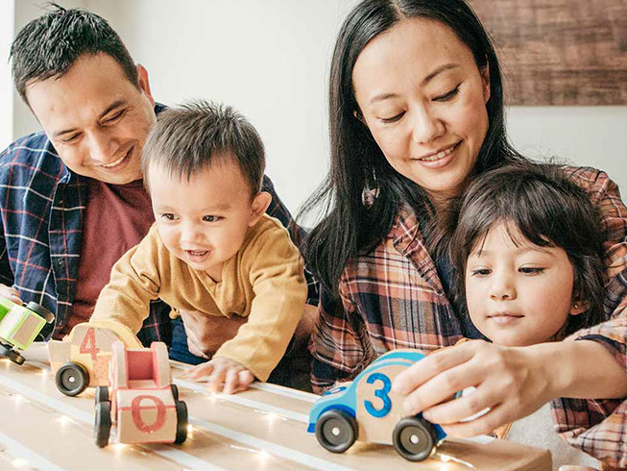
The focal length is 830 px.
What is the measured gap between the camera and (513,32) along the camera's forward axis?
215 centimetres

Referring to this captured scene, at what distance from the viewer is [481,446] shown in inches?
29.4

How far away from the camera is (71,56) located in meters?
1.42

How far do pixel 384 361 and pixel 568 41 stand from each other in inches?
61.1

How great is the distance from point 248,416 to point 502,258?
0.38 m

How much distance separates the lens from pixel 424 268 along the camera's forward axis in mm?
1221

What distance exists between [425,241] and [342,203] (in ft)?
0.45

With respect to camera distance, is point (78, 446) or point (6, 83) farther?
point (6, 83)

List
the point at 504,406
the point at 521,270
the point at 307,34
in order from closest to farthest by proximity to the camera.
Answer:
the point at 504,406
the point at 521,270
the point at 307,34

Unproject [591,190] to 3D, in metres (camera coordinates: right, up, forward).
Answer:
(0.38, 0.06, 1.11)

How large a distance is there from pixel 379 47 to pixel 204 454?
62 centimetres

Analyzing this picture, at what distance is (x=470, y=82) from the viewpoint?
1.12 metres

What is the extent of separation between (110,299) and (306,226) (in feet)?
3.81

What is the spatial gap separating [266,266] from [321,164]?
127 cm

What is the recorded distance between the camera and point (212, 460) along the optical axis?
2.42ft

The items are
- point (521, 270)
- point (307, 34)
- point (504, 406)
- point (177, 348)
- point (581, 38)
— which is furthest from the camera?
point (307, 34)

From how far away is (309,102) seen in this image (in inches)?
100

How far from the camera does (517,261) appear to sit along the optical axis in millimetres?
1039

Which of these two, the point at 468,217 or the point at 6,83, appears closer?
the point at 468,217

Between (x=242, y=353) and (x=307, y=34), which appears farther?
(x=307, y=34)

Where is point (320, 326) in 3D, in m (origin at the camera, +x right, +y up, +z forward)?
(0.01, -0.15, 1.36)

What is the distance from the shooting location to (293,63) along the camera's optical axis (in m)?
2.57

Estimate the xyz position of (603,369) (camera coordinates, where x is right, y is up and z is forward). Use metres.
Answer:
(0.29, -0.13, 0.84)
